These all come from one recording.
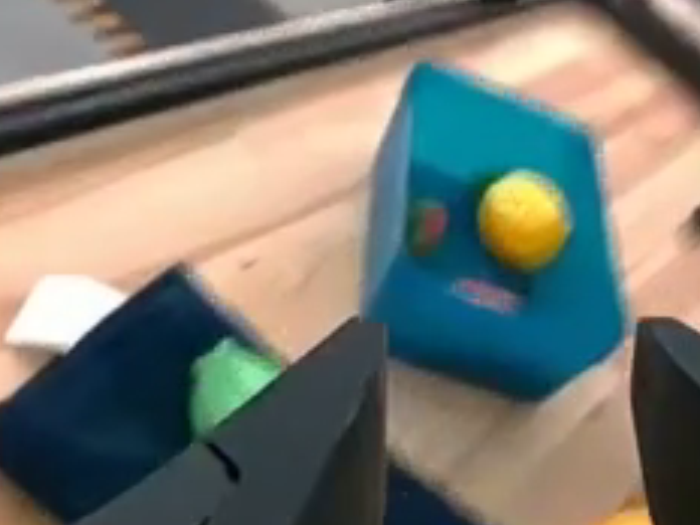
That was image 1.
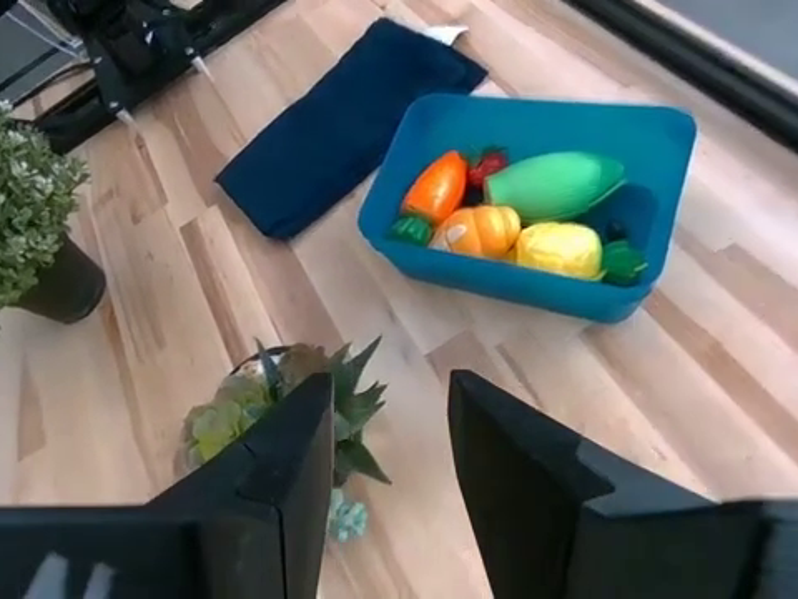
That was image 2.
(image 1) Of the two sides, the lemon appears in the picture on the right.
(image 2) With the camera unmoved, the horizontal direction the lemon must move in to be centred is left.
